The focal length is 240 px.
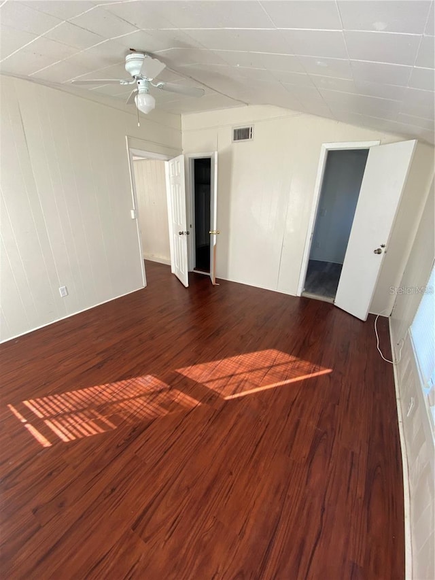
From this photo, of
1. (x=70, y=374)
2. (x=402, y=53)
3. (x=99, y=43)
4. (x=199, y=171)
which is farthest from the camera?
(x=199, y=171)

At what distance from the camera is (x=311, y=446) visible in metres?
1.66

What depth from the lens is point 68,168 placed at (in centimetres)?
288

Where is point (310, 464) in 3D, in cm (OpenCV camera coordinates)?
(59, 111, 155)

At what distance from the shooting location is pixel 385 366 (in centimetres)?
244

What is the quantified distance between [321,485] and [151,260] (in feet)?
16.8

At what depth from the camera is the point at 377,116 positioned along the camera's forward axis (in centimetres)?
220

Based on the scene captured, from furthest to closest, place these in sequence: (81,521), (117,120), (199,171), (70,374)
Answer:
(199,171) → (117,120) → (70,374) → (81,521)

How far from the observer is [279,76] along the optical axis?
1.88m

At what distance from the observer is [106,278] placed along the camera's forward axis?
11.7 ft

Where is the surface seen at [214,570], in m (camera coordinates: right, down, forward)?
(-0.01, 1.27, 1.11)

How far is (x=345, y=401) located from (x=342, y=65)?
90.8 inches

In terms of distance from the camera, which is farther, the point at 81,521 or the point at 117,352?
the point at 117,352

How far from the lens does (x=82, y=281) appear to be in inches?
130

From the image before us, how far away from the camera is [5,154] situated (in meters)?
2.38

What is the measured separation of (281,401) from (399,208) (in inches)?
107

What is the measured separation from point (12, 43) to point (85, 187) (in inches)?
57.5

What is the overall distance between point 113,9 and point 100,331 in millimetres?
2703

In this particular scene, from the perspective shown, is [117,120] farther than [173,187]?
No

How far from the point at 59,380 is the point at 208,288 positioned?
8.30 ft

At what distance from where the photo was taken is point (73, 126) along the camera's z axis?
2.84 m

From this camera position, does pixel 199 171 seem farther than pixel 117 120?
Yes

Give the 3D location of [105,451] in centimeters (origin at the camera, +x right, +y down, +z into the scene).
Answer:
(-74, 106, 161)
